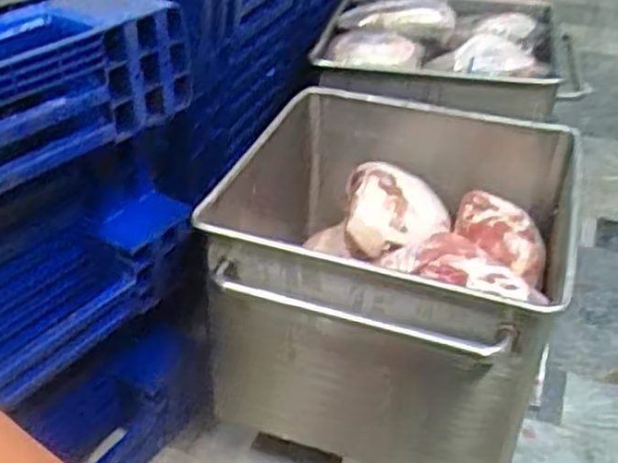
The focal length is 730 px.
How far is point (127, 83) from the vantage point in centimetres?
115.8

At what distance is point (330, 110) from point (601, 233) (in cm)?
103.4

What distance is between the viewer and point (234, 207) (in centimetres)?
170.5

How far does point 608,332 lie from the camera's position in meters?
1.832

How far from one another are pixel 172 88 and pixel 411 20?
0.817 meters

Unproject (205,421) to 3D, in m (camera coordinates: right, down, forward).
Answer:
(-0.230, 0.423, 1.616)

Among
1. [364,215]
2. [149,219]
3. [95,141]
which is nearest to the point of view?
[95,141]

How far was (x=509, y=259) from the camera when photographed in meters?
1.394

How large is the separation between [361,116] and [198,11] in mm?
409

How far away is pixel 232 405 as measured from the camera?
142.9cm

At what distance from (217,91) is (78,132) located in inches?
22.10

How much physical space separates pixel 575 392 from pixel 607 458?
0.182m

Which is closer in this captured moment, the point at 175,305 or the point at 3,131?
the point at 3,131

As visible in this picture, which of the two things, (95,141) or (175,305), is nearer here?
(95,141)

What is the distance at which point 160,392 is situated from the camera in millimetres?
1608

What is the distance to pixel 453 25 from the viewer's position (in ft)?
5.943

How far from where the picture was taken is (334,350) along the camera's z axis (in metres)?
1.218

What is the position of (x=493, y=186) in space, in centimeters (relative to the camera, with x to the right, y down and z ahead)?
(38.2, -9.2, 150.6)

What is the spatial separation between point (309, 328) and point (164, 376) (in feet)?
1.729

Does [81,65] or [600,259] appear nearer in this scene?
[81,65]

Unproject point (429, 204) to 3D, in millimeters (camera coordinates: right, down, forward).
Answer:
(253, -57, 1532)

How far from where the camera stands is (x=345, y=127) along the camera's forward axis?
5.325 feet

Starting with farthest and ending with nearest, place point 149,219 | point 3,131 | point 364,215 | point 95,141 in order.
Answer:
point 364,215 → point 149,219 → point 95,141 → point 3,131
